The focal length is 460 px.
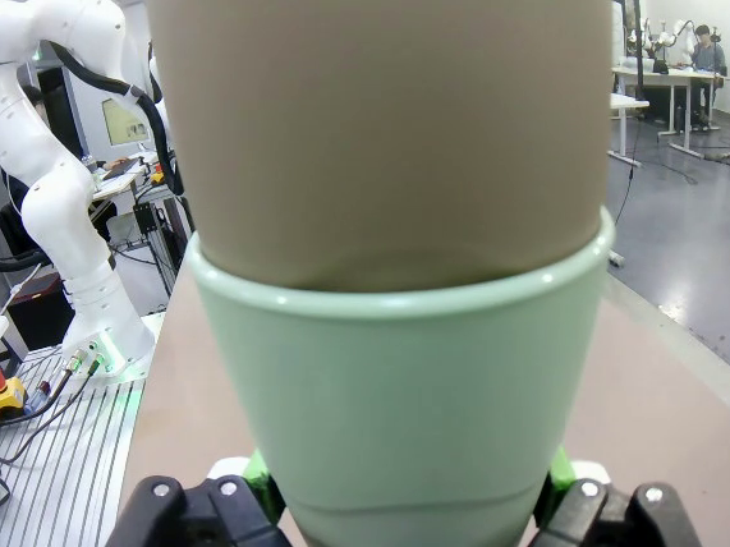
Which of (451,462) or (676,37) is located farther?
(676,37)

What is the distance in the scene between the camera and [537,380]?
2.76 inches

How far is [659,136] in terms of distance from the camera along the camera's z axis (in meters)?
4.332

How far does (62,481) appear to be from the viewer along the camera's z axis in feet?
1.872

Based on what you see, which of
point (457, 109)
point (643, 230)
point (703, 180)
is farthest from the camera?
point (703, 180)

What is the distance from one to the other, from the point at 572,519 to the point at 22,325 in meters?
2.658

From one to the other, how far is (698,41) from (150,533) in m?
5.869

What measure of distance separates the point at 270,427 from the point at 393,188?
0.169ft

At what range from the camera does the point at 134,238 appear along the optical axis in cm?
244.2

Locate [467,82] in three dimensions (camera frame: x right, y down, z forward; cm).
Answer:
(1.2, -2.3, 5.1)

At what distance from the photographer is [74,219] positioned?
69.3cm

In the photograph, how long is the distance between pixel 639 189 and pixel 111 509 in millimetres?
3795

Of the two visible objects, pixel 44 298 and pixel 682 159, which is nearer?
pixel 44 298

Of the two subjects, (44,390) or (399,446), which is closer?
(399,446)

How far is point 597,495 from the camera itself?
8.5 cm

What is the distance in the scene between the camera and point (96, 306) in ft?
2.510

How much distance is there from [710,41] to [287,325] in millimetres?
5808

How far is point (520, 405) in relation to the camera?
0.072m

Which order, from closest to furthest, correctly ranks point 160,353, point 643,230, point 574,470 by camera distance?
point 574,470, point 160,353, point 643,230

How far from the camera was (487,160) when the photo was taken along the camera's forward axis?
2.16 inches

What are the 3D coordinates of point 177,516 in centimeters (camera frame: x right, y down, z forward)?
(-4.2, 5.3, 8.5)

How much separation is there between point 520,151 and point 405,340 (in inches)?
1.16

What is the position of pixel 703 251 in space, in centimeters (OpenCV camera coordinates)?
(204.8, -14.2, 224.3)
